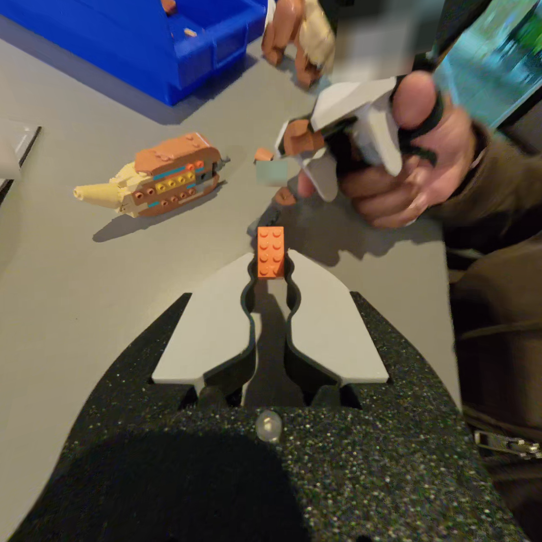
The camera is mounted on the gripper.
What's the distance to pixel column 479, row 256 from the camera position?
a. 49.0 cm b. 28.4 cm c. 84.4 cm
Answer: b
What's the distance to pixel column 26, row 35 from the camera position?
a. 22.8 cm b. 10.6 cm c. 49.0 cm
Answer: a
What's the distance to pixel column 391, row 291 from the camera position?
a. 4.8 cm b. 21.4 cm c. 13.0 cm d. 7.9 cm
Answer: b
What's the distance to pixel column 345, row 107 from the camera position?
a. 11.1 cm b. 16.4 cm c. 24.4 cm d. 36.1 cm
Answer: a
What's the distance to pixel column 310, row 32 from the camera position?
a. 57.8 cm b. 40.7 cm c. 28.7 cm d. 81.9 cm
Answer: c
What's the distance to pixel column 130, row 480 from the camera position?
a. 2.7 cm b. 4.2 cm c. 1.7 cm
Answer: b
